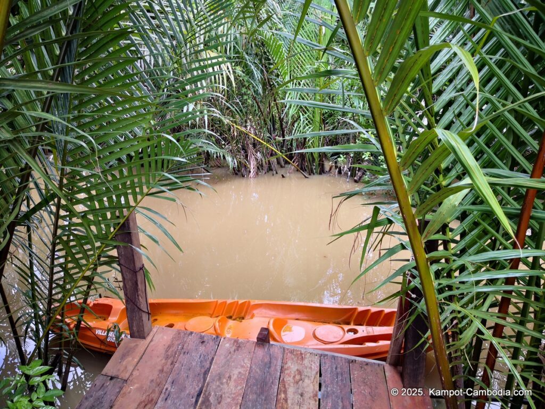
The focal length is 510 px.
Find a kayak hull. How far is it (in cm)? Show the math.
Pixel: (244, 322)
Endpoints: (58, 319), (390, 327)
Apparent size = sqrt((390 - 58)^2 + (327 - 319)^2) = 332 px
Physical size: about 307.2 cm
Depth = focal length * physical size / apparent size = 510 * 307.2 / 332 = 471.9 cm
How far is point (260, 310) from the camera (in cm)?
493.6
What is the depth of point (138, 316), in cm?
360.0
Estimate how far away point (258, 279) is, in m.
6.359
